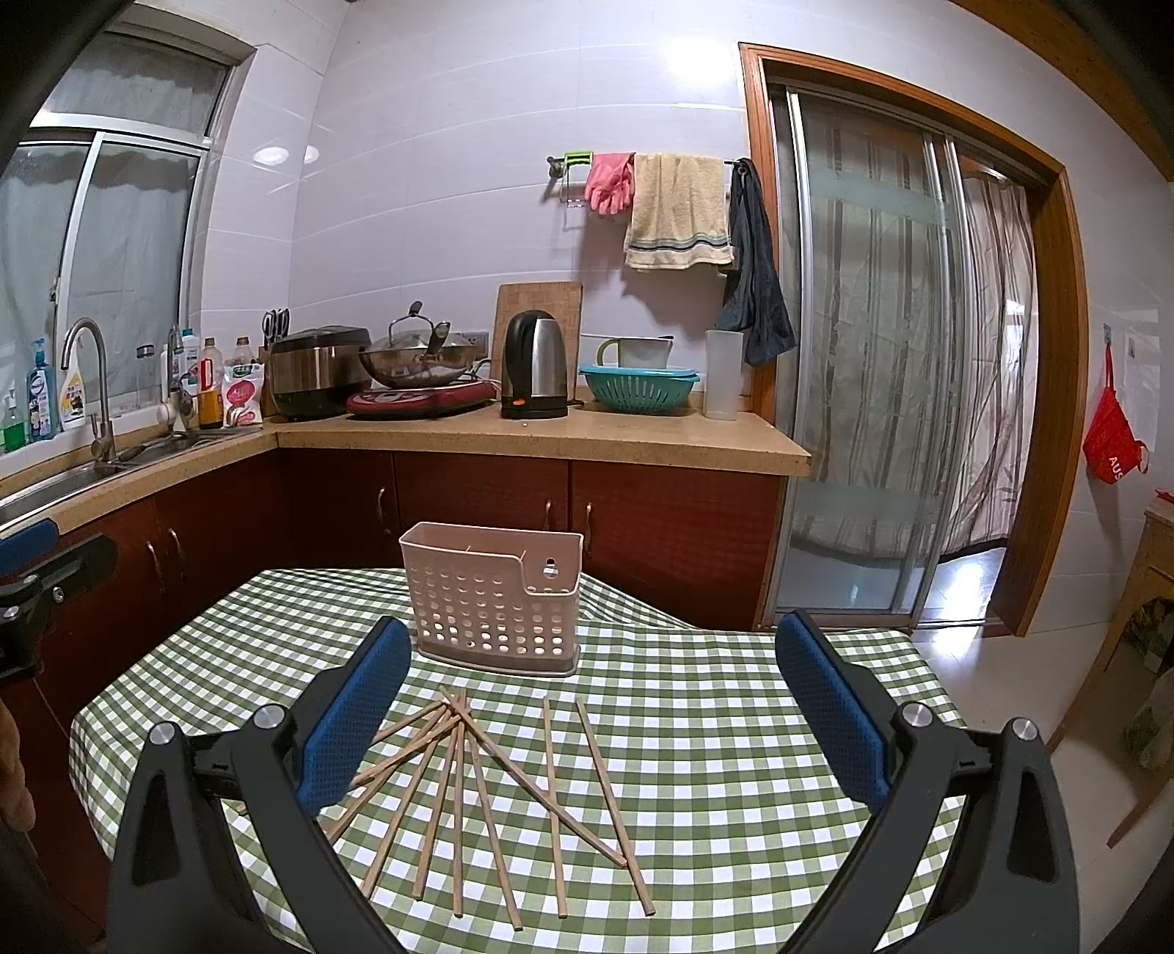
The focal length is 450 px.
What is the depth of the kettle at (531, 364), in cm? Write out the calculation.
Real size ≈ 13.8 cm
Edges: (502, 364), (566, 364)
Size in the image = 566 - 502 = 64 px
Distance = focal length × real size / size in the image = 450 × 13.8 / 64 = 97.0 cm
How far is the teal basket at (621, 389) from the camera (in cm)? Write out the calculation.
Real size ≈ 23.7 cm
Edges: (590, 387), (689, 393)
Size in the image = √((689 - 590)² + (393 - 387)²) = 99 px
Distance = focal length × real size / size in the image = 450 × 23.7 / 99 = 107.7 cm
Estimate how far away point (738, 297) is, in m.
1.069
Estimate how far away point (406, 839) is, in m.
0.245
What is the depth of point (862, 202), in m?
1.174
